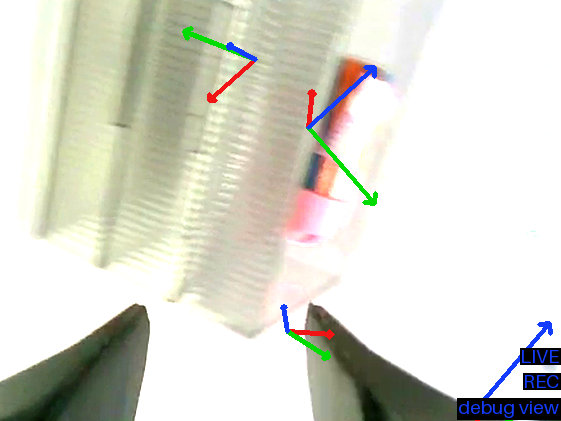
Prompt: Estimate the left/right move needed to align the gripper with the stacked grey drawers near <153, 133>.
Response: left: 41 mm

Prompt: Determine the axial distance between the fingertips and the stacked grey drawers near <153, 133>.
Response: 128 mm

